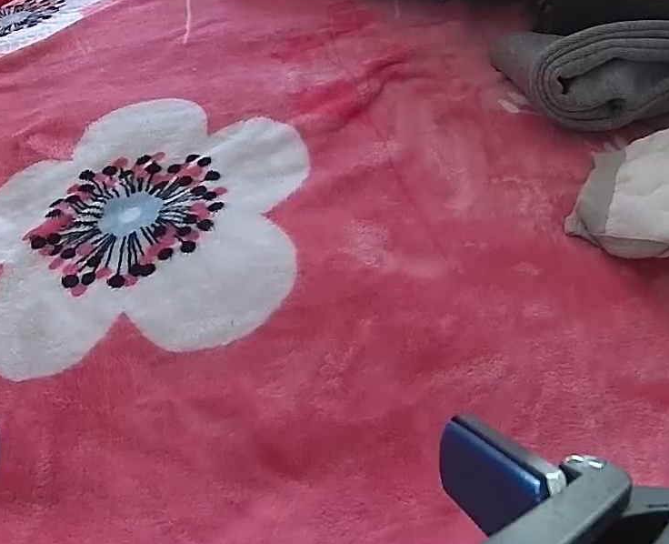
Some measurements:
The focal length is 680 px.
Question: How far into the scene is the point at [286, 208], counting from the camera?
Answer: That's 15.7 in.

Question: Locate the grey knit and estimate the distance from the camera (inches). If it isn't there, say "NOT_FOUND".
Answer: [617, 75], 17.2 in

